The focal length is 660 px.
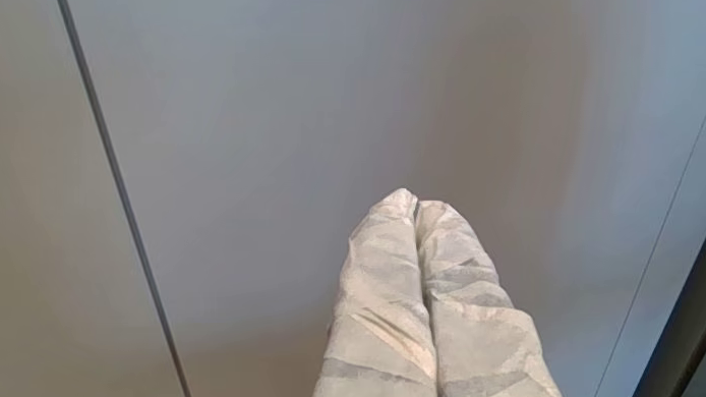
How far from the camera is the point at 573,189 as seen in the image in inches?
21.98

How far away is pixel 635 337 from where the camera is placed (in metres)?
0.76

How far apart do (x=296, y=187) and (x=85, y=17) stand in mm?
167

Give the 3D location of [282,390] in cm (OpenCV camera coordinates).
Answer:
(-6.4, 17.0, 58.2)

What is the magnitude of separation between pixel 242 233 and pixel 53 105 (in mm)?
148

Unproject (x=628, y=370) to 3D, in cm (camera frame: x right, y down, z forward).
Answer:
(33.3, 20.8, 80.0)

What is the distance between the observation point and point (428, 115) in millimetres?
457

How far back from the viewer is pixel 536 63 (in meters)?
0.46

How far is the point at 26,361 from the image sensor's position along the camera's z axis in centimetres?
45.5

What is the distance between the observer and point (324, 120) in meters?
0.43

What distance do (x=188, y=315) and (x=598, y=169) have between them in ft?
1.13

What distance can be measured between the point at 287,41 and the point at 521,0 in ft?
0.50

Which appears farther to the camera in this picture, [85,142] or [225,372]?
[225,372]

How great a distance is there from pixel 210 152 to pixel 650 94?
13.26 inches

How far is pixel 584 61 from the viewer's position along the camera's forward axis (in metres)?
0.48

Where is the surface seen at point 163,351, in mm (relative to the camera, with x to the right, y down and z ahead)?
(-144, 115, 498)

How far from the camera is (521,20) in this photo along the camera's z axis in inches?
17.29

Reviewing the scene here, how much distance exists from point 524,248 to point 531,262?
0.02 meters

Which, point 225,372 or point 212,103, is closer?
point 212,103

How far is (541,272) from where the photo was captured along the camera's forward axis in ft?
2.01

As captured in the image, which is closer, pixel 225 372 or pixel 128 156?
pixel 128 156
